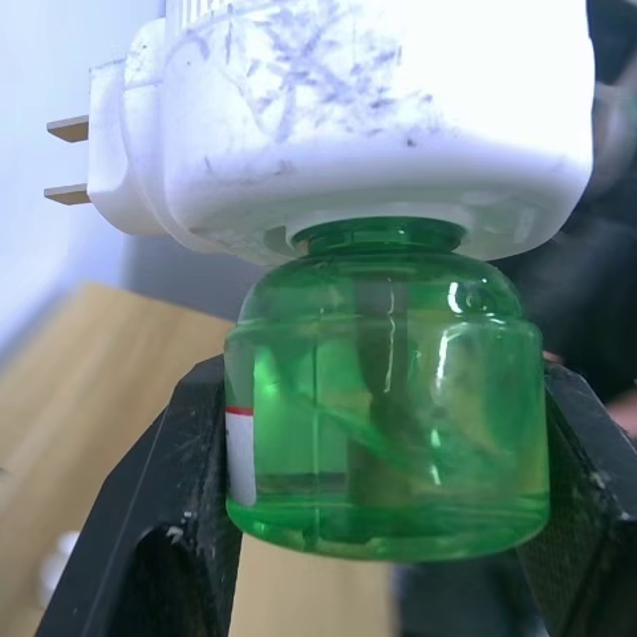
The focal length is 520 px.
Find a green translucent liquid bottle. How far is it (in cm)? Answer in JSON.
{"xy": [385, 425], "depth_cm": 6.0}
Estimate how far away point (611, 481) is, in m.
0.060
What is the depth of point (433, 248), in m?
0.067
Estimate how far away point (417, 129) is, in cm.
5.3
